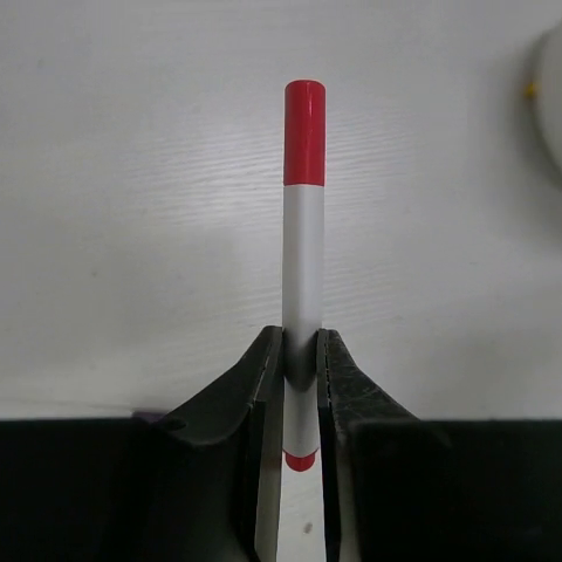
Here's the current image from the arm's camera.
[request] How wide does the white marker measure? Answer in cm. Leave out the unit.
[reply] 1.3
[request] Sanity check: how long is the white marker really? Answer in cm. Leave out the unit.
[reply] 12.1
[request] distance camera the white marker
Answer in cm. Leave out the unit.
[reply] 13.8
